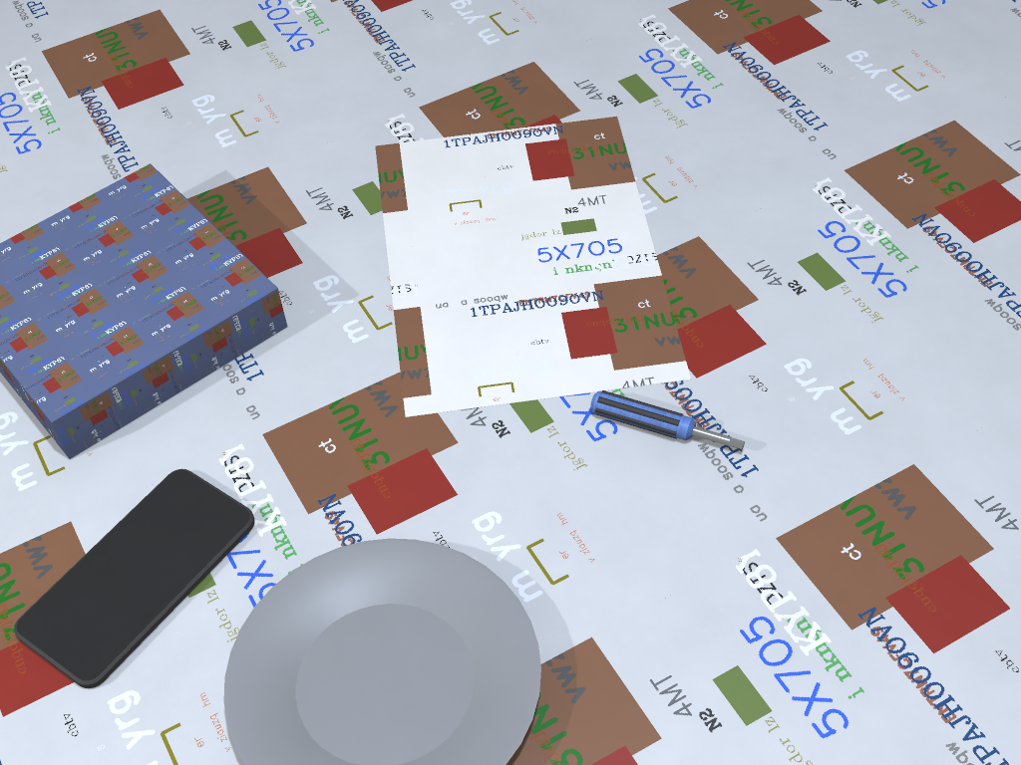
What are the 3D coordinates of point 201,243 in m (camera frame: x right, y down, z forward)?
(-0.236, -0.106, 1.069)

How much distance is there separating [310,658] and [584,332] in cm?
32.7

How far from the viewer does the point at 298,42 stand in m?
1.294

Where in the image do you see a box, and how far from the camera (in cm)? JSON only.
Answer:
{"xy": [124, 308], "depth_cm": 103.0}

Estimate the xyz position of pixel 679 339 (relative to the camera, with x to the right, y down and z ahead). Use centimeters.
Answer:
(12.6, -3.2, 104.7)

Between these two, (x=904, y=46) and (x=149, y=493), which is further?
(x=904, y=46)

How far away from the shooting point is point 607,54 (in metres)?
1.263

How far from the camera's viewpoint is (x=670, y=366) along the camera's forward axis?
1.031 metres

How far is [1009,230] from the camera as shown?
110.4cm

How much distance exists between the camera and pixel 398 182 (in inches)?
45.99

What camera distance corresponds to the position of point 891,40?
1.259m

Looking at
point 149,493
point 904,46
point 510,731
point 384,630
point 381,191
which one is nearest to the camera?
point 510,731

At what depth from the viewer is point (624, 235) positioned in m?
1.118

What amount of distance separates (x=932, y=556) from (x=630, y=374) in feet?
0.817

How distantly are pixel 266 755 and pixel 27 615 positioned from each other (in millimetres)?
198

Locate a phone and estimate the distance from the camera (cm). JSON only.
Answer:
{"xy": [134, 578], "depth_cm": 92.6}

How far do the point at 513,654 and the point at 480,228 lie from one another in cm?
39.1

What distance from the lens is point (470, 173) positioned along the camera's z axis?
3.843 feet

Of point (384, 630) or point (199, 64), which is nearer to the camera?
point (384, 630)
